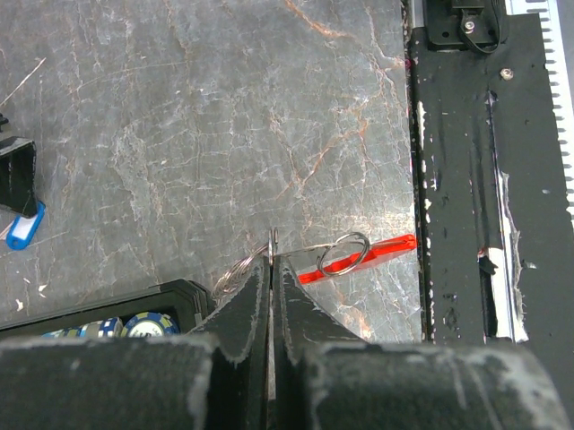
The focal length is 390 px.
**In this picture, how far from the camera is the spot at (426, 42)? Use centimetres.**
About 36.3 centimetres from the camera.

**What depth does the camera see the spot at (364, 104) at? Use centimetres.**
It's 35.6 centimetres away.

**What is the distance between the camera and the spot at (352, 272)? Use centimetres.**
Maybe 32.2 centimetres.

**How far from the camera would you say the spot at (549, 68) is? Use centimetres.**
I'd estimate 34.6 centimetres.

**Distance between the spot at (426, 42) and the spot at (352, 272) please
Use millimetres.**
That's roughly 226 millimetres.

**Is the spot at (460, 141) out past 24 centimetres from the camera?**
Yes

